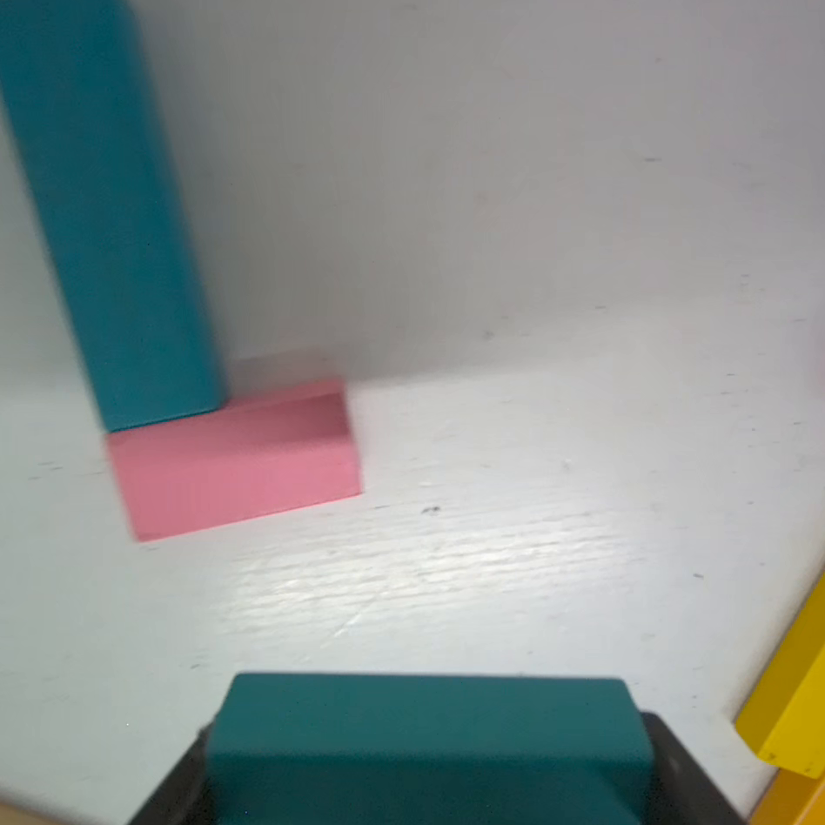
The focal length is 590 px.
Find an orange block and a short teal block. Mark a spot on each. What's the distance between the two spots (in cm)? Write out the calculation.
Orange block: pixel (808, 817), depth ≈ 21.1 cm
Short teal block: pixel (402, 788), depth ≈ 7.7 cm
Offset across the image ≈ 16.5 cm
Depth offset = 21.1 − 7.7 = 13.4 cm
Distance = √(offset across the image² + depth offset²) = √(16.5² + 13.4²) = 21.3 cm
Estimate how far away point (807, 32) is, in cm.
15.6
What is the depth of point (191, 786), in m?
0.078
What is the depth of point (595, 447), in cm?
17.6
